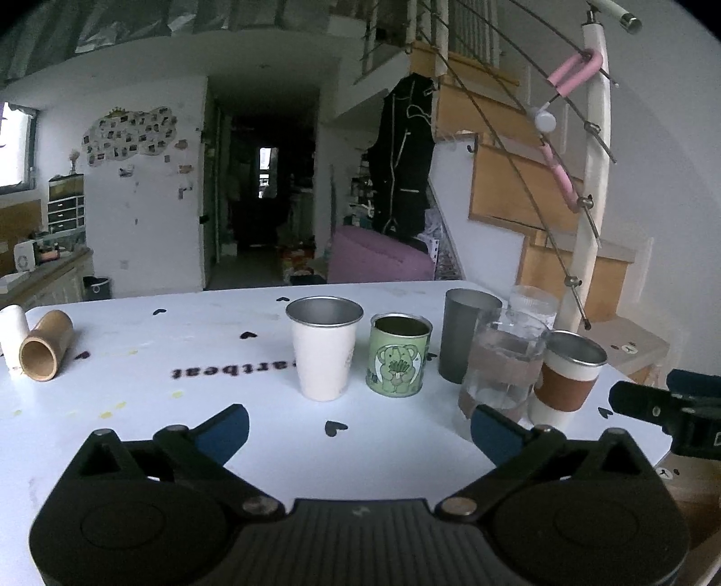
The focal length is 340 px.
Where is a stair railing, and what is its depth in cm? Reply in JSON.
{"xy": [586, 203], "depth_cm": 50.9}
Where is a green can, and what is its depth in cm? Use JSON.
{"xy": [399, 355], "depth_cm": 36.1}
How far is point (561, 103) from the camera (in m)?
0.951
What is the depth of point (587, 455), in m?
0.072
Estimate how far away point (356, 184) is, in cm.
203.2
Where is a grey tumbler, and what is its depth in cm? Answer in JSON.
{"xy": [464, 333], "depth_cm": 38.5}
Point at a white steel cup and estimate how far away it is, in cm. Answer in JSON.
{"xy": [323, 354], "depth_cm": 33.2}
